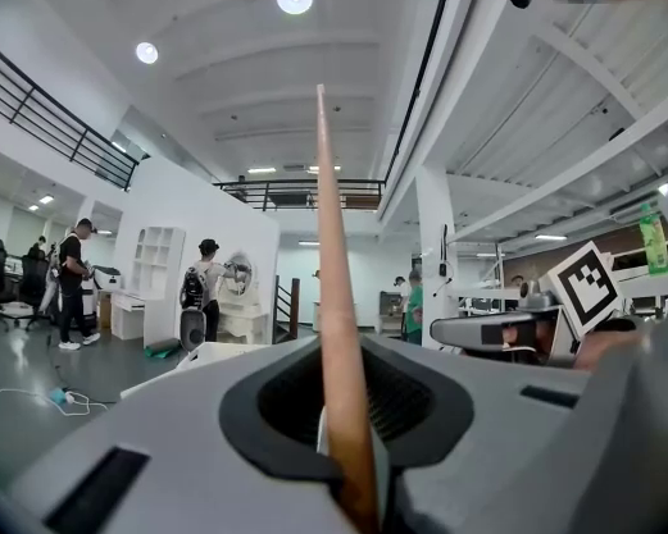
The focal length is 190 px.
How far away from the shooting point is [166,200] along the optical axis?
2.598m

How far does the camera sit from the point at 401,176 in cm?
226.0

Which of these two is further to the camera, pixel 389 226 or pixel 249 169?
pixel 249 169

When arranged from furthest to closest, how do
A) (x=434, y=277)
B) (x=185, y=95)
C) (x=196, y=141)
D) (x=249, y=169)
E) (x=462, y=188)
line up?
(x=249, y=169)
(x=196, y=141)
(x=185, y=95)
(x=462, y=188)
(x=434, y=277)

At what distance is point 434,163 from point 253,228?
8.075ft

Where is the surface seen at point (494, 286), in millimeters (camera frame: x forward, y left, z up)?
(1163, -1158, -169)

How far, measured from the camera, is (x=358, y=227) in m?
4.221

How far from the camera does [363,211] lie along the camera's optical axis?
4.243m

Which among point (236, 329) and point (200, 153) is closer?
point (236, 329)

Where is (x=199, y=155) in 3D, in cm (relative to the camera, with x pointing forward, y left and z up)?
(450.4, 405.5, 320.3)

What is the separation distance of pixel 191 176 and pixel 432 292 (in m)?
3.911

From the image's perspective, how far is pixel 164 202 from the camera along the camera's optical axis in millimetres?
2593

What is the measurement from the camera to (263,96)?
12.229 ft

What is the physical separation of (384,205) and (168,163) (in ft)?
13.669

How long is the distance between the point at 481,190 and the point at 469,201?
43.5cm

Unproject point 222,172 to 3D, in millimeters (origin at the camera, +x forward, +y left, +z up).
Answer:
(5684, 3911, 3201)

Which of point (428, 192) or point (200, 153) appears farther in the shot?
point (200, 153)

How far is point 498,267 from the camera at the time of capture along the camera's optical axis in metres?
1.429

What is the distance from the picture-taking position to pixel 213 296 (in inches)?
79.61

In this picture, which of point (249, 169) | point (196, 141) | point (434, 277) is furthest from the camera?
point (249, 169)

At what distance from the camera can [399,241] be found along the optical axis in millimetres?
5288

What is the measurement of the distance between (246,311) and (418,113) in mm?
2886

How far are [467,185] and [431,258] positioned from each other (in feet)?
4.572
